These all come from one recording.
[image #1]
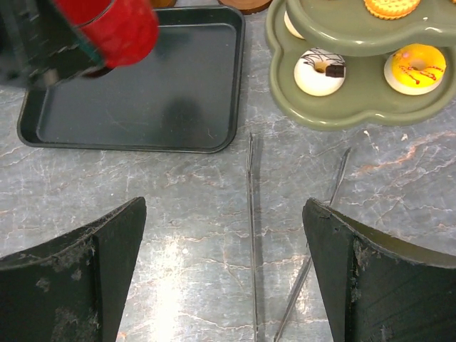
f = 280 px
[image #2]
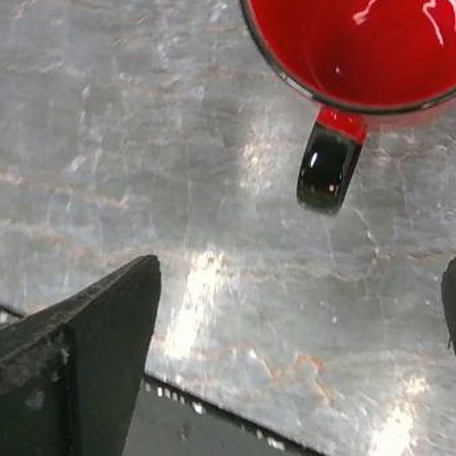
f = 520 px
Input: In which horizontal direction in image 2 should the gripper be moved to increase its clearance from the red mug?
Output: Left.
